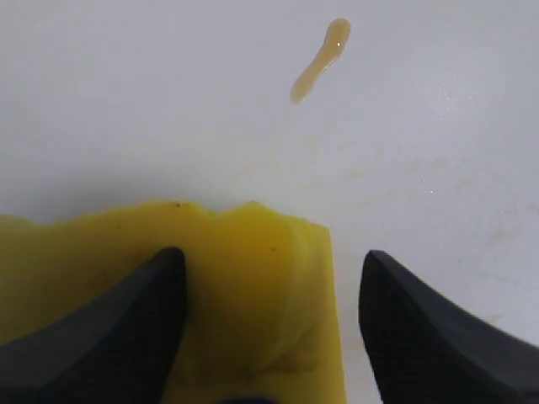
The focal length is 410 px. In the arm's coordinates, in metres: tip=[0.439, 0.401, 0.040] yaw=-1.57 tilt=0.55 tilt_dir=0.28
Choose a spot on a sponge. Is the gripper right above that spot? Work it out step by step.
Sponge: pixel (244, 244)
Spot straight below the gripper: (273, 301)
Error right in the image ≈ -0.009 m
Error up in the image ≈ 0.016 m
Image right, in the arm's axes = (cos(yaw), sin(yaw)) = (cos(-1.57), sin(-1.57)) = (0.001, -1.000)
Image up, in the arm's axes = (-sin(yaw), cos(yaw)) = (1.000, 0.001)
Move = error right · image right + error up · image up = -0.009 · (0.001, -1.000) + 0.016 · (1.000, 0.001) = (0.016, 0.009) m
Goal = tip + move = (0.439, 0.401) + (0.016, 0.009) = (0.455, 0.410) m
Length of the move = √(0.016² + 0.009²) = 0.018 m
Lined up (within 0.02 m)? 0.018 < 0.02, so yes
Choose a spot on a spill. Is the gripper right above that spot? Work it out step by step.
Spill: pixel (320, 61)
Spot straight below the gripper: (273, 301)
Error right in the image ≈ 0.012 m
Error up in the image ≈ 0.100 m
Image right, in the arm's axes = (cos(yaw), sin(yaw)) = (cos(-1.57), sin(-1.57)) = (0.001, -1.000)
Image up, in the arm's axes = (-sin(yaw), cos(yaw)) = (1.000, 0.001)
Move = error right · image right + error up · image up = 0.012 · (0.001, -1.000) + 0.100 · (1.000, 0.001) = (0.100, -0.012) m
Goal = tip + move = (0.439, 0.401) + (0.100, -0.012) = (0.539, 0.389) m
Length of the move = √(0.100² + (-0.012)²) = 0.101 m
Lined up (within 0.02 m)? 0.101 ≥ 0.02, so no
